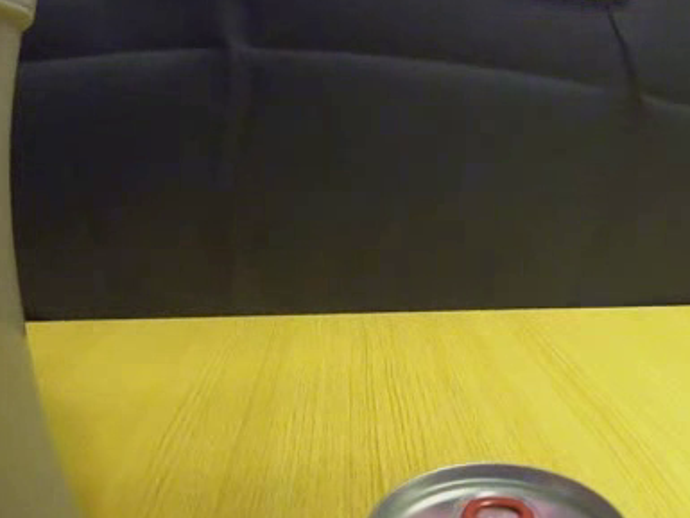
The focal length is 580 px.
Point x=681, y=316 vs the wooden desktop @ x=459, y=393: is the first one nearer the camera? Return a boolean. False
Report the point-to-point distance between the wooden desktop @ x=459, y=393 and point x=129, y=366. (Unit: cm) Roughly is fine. ~25 cm.
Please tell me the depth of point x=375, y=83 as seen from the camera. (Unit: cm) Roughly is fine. ~43 cm.
